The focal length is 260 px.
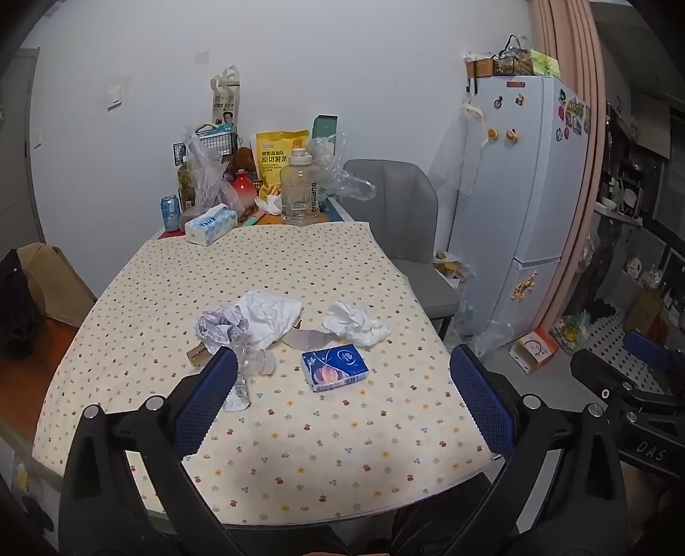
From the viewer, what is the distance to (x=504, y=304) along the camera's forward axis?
110.9 centimetres

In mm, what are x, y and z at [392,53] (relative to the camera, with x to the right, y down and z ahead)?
(242, -1055, 908)

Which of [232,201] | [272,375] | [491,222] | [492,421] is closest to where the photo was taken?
[492,421]

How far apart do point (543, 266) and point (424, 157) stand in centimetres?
83.3

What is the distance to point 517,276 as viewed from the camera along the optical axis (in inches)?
39.90

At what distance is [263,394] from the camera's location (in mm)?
292

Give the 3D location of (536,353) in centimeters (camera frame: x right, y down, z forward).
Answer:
(107.6, 43.9, 111.5)

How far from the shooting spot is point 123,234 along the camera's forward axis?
1.026 meters

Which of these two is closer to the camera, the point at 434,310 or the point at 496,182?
the point at 434,310

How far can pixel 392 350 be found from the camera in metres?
0.367

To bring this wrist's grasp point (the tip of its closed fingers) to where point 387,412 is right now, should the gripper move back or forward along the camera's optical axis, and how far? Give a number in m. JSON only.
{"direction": "forward", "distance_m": 0.147}

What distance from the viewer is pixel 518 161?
34.73 inches

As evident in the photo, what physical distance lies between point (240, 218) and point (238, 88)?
1.969 feet

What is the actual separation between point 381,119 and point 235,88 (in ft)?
2.233

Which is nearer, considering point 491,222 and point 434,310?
point 434,310

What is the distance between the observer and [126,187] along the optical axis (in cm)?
92.3

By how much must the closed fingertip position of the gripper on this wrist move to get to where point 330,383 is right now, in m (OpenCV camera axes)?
(-0.014, 0.098, 0.171)

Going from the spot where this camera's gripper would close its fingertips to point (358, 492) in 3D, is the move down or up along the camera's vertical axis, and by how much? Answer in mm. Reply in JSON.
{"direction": "down", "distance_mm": 179}

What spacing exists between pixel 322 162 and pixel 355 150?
0.459 metres

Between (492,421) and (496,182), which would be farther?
(496,182)

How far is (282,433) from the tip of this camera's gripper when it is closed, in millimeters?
196

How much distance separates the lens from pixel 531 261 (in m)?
0.996

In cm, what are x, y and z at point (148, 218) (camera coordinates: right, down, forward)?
(-97.1, -27.8, 103.7)

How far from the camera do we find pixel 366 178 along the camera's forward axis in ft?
3.719

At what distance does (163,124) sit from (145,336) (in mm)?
1050

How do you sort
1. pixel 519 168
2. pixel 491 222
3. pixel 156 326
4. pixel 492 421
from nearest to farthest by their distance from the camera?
1. pixel 492 421
2. pixel 156 326
3. pixel 519 168
4. pixel 491 222

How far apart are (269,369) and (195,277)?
1.049 ft
